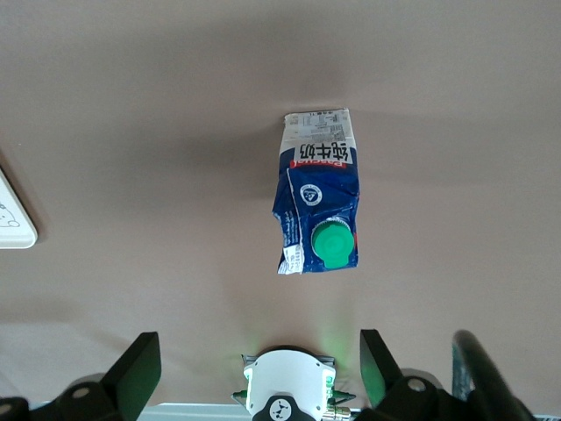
In this picture, how far from the camera is point (360, 171)?
[A] 651 mm [B] 440 mm [C] 963 mm [D] 297 mm
Answer:
[B] 440 mm
What's the depth of point (375, 110) in this frame?
[A] 394 mm [B] 563 mm
Answer:
[A] 394 mm
Depth estimate for point (367, 383), please.
[A] 133 mm [B] 264 mm
Answer:
[A] 133 mm
Along the viewing direction, how far away is point (24, 222)?
[A] 1849 mm [B] 534 mm [C] 287 mm [D] 993 mm
Answer:
[B] 534 mm
Now find how far point (360, 171) is from point (493, 225).
[A] 207 mm [B] 122 mm [C] 72 mm [D] 43 mm
Answer:
[A] 207 mm
